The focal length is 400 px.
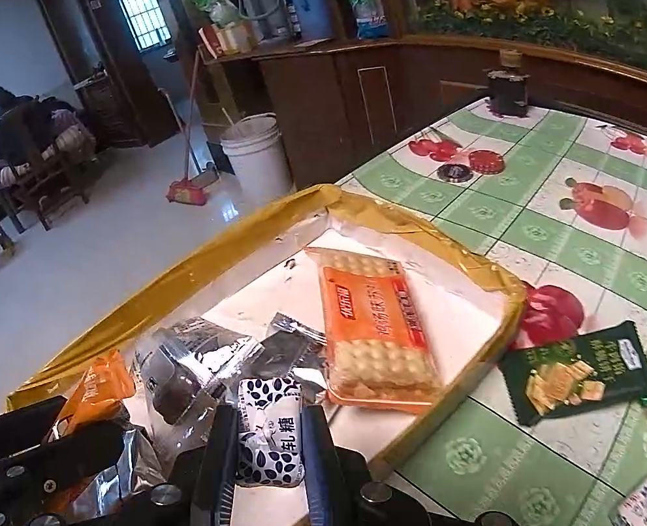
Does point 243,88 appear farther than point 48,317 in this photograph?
Yes

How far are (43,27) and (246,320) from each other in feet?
17.101

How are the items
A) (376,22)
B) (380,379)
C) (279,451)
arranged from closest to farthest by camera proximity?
(279,451) < (380,379) < (376,22)

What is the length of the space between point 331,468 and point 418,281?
7.90 inches

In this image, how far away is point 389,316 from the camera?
0.713 feet

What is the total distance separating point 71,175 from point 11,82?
6.870 ft

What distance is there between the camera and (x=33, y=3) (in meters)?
3.075

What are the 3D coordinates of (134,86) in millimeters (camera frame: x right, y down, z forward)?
(-1638, -1670, 3133)

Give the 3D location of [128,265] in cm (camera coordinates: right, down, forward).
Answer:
(-96.4, -0.4, 184.3)

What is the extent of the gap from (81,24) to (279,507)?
483.8 centimetres

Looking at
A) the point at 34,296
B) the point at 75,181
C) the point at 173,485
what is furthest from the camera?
the point at 75,181

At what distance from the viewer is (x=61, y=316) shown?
164.4cm

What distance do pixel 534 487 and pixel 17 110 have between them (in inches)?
124.69

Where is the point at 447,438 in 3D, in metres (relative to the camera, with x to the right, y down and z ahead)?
(0.066, 0.087, 0.185)

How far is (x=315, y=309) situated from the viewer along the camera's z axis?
0.890 ft

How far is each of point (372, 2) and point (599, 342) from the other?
1.403 metres

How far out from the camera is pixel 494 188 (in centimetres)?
35.4

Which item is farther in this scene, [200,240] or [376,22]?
[200,240]

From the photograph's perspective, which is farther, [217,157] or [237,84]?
[217,157]

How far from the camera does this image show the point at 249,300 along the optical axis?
0.290 meters

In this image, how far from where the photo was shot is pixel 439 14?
1135mm

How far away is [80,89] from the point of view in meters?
3.520

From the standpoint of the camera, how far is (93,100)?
11.447 feet
